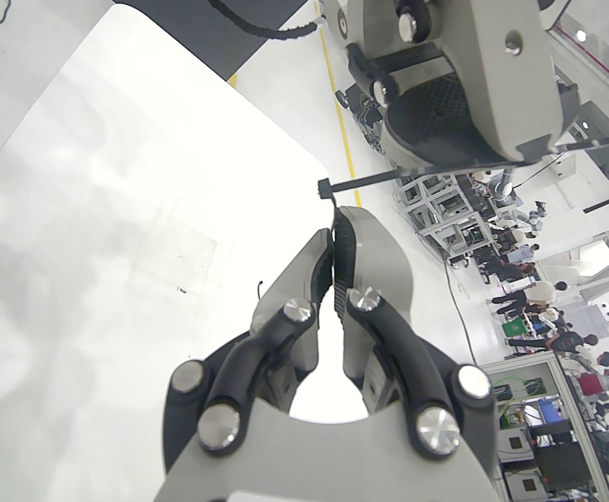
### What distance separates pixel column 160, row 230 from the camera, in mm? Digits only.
387

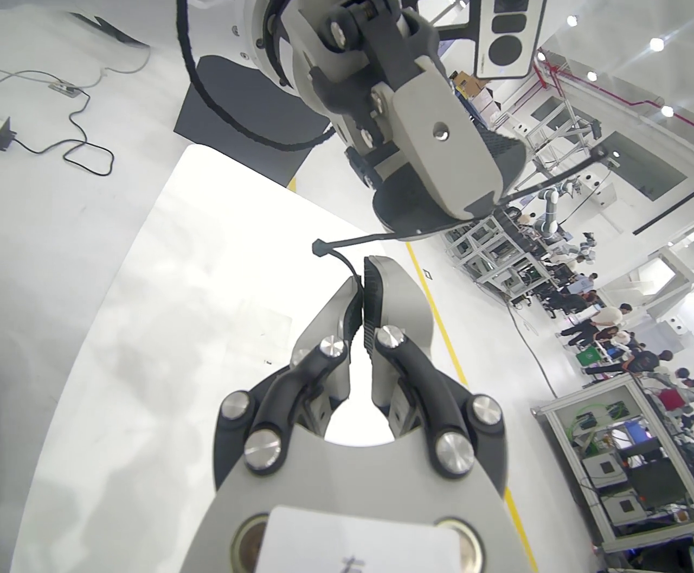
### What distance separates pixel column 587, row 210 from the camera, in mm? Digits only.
4598

